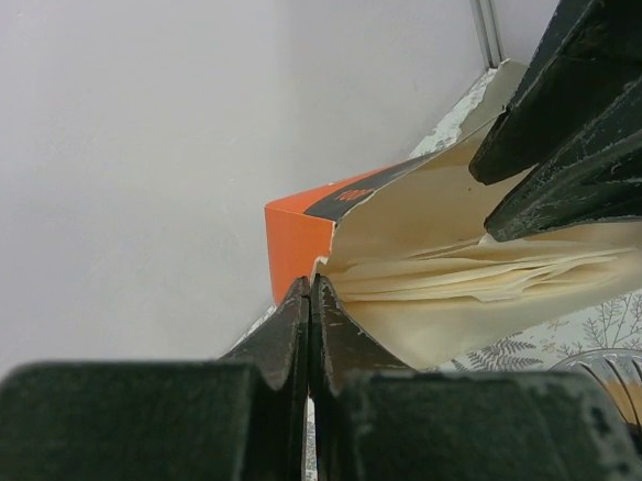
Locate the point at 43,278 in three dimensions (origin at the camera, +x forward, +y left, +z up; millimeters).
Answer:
(468, 306, -42)

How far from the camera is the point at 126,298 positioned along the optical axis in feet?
1.75

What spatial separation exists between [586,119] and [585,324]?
38.5 centimetres

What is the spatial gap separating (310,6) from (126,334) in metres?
0.50

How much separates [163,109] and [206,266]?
21.3cm

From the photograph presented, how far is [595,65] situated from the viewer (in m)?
0.12

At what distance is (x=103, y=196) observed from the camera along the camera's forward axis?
48.5 centimetres

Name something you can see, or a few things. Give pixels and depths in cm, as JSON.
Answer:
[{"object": "papers", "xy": [476, 277], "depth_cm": 17.1}]

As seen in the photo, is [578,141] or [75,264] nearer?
[578,141]

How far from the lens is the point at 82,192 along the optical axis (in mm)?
470

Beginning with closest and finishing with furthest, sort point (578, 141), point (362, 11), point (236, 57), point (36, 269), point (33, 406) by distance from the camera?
point (33, 406), point (578, 141), point (36, 269), point (236, 57), point (362, 11)

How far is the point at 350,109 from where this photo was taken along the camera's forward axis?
0.68m

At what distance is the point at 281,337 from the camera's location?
0.300ft

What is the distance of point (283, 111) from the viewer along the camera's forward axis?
60.2 cm

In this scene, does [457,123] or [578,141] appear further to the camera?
[457,123]

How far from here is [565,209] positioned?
0.424ft

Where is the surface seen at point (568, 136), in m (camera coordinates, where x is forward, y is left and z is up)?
(0.142, -0.082, 0.035)

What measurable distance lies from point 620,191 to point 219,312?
567 millimetres
